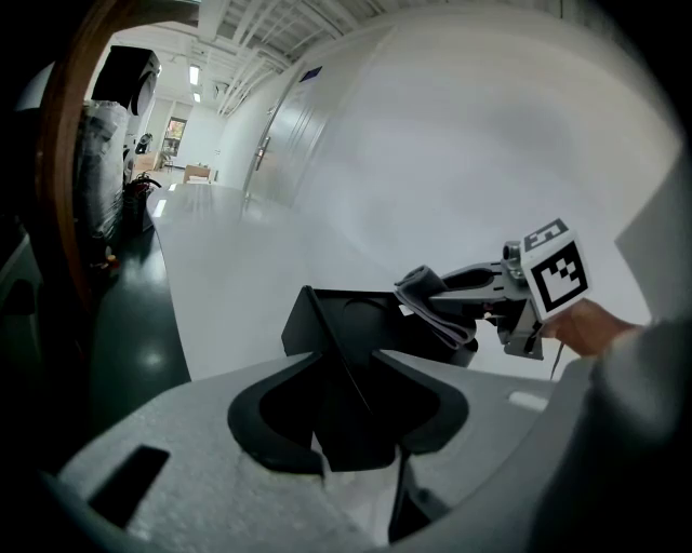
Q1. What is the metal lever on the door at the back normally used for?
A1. It is normally used to open and close the door.

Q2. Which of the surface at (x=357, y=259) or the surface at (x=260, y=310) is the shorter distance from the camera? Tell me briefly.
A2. The surface at (x=260, y=310).

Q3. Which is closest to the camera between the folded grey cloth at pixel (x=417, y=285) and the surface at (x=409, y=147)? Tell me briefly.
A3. The folded grey cloth at pixel (x=417, y=285), it seems.

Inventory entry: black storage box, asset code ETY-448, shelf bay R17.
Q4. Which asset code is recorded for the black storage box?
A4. The recorded asset code is ETY-448.

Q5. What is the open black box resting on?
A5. The long white table

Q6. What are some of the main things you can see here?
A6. A table, black box, grey cloth, grippers and a door

